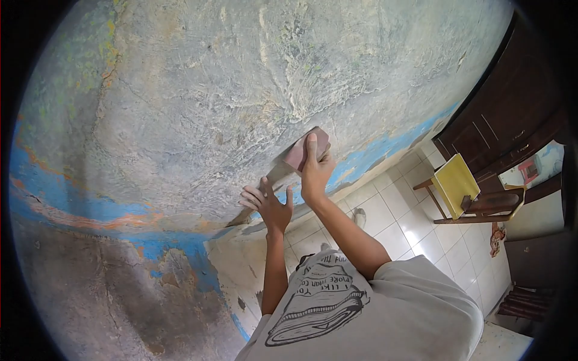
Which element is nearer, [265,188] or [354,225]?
[354,225]

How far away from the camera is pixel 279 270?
1.529 feet

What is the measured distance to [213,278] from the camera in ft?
1.938

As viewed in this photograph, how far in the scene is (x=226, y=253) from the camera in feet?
2.626

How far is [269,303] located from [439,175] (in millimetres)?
1400

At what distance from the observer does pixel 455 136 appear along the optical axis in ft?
4.307

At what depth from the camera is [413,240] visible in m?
1.408

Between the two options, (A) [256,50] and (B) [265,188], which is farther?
(B) [265,188]

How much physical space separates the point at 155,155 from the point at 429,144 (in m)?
2.181

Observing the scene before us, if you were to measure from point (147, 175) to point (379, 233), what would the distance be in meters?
1.631

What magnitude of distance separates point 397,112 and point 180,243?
84.1 cm

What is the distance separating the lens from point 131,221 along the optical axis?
0.289m

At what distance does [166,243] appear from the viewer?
18.55 inches

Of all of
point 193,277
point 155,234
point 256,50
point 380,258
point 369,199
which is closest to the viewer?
point 256,50

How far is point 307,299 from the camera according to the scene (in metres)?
0.337

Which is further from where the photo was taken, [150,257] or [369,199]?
[369,199]

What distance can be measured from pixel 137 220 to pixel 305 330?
0.401m

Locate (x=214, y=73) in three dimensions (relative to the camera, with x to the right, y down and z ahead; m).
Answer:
(-0.084, -0.122, 0.156)

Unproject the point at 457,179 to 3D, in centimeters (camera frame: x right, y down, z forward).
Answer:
(129.6, -6.2, 102.7)

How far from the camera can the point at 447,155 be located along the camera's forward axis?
1460 millimetres

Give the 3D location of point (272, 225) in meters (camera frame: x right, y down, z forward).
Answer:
(-0.057, 0.104, 0.498)

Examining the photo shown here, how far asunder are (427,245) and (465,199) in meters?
0.578

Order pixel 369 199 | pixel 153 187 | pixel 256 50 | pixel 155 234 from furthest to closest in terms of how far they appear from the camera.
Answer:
pixel 369 199, pixel 155 234, pixel 153 187, pixel 256 50
